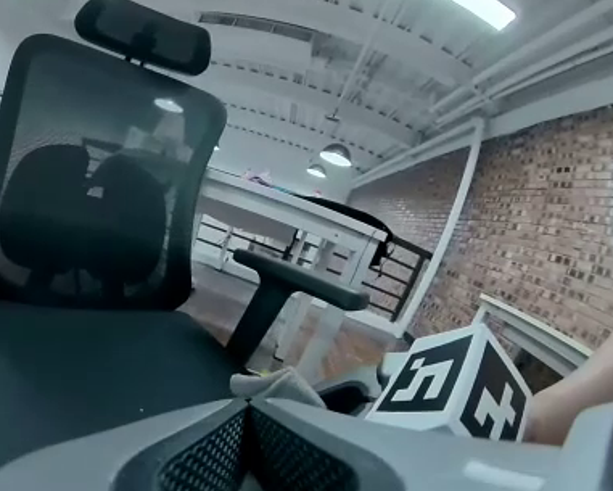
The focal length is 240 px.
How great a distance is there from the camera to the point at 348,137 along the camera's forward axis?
17.343ft

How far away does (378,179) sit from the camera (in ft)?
17.876

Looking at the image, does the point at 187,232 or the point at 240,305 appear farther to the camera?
the point at 240,305

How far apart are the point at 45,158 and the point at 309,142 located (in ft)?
18.581

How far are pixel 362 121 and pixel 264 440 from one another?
4.668 m

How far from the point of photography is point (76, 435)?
4.25 inches

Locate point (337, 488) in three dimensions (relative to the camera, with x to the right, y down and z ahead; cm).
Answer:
(1.4, 7.0, 5.3)

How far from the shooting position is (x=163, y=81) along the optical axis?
1.571 ft

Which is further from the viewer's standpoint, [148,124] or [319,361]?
[319,361]

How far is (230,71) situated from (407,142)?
10.599 feet

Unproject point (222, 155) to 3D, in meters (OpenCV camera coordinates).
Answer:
(-1.844, -2.145, 5.328)

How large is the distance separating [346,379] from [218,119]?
0.637 metres

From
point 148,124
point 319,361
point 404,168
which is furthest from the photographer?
point 404,168

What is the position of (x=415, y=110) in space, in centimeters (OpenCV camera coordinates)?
(167.8, -200.2, 347.7)

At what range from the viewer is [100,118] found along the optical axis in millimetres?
358

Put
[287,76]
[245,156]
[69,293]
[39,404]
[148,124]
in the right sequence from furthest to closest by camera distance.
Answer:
[245,156]
[287,76]
[148,124]
[69,293]
[39,404]

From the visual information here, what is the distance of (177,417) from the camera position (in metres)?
0.071

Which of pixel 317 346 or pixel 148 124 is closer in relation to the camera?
pixel 148 124

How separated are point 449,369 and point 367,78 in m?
3.784

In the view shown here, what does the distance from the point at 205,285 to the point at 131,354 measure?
5.526ft

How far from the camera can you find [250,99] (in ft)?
15.107

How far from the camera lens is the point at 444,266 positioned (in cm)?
256.0

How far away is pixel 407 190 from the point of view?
4069 millimetres
